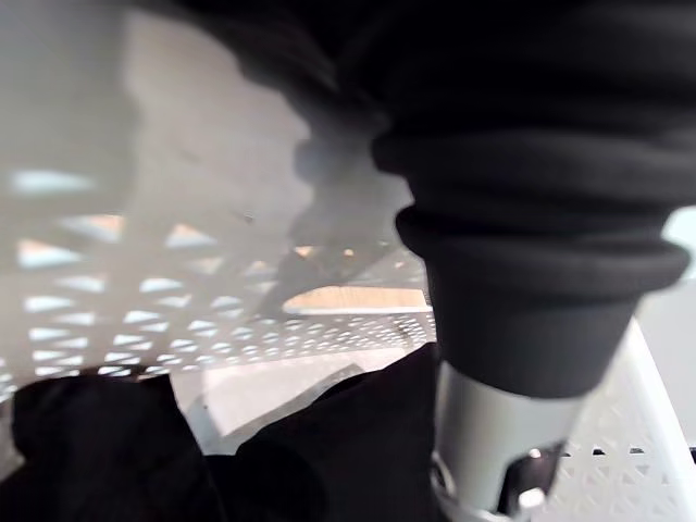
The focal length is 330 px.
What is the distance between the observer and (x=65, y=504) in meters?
0.11

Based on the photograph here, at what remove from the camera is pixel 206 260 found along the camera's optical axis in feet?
0.30

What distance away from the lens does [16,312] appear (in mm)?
93

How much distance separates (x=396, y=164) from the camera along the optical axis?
6.7cm

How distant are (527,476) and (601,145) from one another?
0.08 meters

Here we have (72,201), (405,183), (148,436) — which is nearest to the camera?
(72,201)

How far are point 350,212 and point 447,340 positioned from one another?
4.8cm

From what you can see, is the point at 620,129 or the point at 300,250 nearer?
the point at 620,129

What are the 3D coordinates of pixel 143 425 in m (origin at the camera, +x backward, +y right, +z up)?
(-0.132, -0.086, -0.061)

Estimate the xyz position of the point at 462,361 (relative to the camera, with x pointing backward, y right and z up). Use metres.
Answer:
(-0.065, 0.021, -0.018)

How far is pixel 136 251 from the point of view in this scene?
84mm

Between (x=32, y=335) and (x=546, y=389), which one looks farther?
(x=32, y=335)

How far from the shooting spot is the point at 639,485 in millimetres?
173

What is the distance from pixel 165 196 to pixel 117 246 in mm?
23

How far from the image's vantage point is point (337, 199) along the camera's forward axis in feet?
0.29

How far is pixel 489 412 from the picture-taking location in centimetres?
6.7

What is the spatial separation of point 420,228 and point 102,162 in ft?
0.20

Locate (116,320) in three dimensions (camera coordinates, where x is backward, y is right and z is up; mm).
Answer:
(-112, -82, -16)

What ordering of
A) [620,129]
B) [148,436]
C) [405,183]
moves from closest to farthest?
[620,129] → [405,183] → [148,436]

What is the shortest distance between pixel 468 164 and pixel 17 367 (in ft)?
0.53

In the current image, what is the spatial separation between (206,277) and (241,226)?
0.094 ft

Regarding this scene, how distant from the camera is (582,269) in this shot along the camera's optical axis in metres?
0.05

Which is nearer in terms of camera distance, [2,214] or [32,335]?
[2,214]
